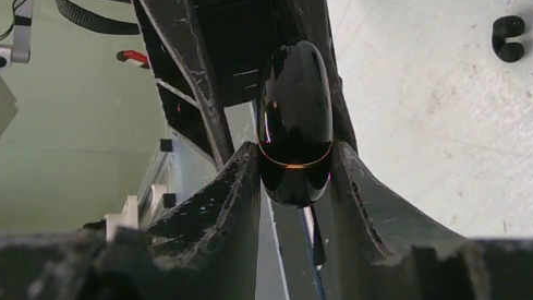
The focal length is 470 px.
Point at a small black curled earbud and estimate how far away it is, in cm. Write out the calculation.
Position in the image: (510, 23)
Endpoints: (508, 16), (508, 62)
Apparent size = 62 - 16 = 46 px
Actual size ~ 2.6 cm
Distance from the camera = focal length * actual size / apparent size = 470 * 2.6 / 46 = 26.6 cm
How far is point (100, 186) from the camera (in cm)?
203.3
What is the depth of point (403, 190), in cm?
34.4
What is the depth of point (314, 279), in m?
0.431
